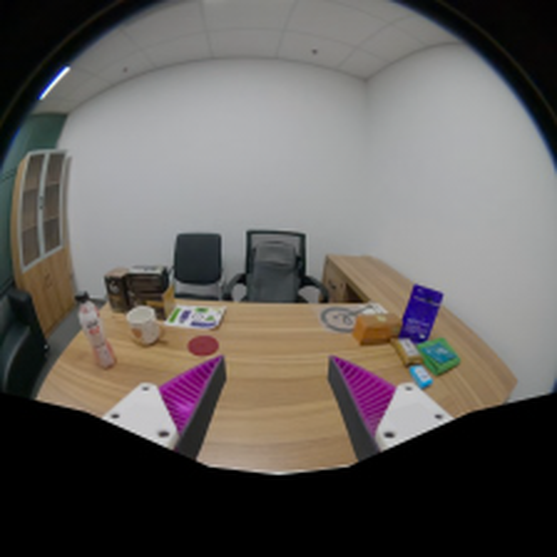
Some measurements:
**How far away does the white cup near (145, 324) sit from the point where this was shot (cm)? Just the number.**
49.2

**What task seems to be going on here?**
The open gripper is held over the table, perhaps about to pick up or move one of the items, though the exact task isn't clear.

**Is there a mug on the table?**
Yes, there is a light-coloured mug on the left side of the table.

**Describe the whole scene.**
This is an office-like room with white walls, seen through a wide fisheye lens. A wooden table holds a bottle, a mug, a round red mat and several small packages, with dark chairs behind it and a tall wooden cabinet on the left. Two gripper fingers with ridged magenta pads reach in from the bottom of the view.

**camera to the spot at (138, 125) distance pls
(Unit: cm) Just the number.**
127.2

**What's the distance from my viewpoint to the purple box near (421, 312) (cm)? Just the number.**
61.0

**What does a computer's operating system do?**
It manages the computer's hardware and lets other programs run and share its resources.

